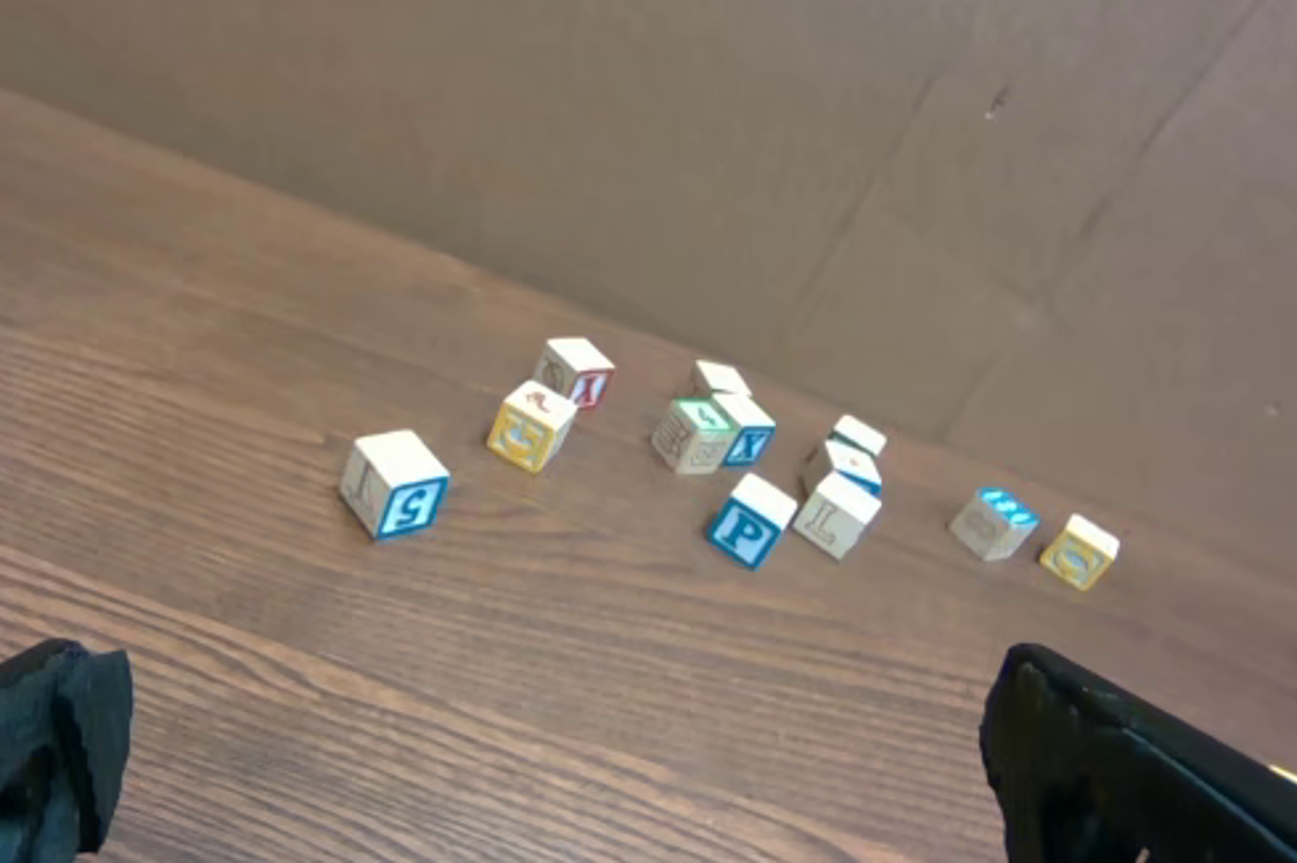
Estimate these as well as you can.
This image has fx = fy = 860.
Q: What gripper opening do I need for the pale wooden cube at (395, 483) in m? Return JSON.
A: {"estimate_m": 0.039}
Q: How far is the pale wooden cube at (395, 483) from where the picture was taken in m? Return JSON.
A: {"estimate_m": 0.341}
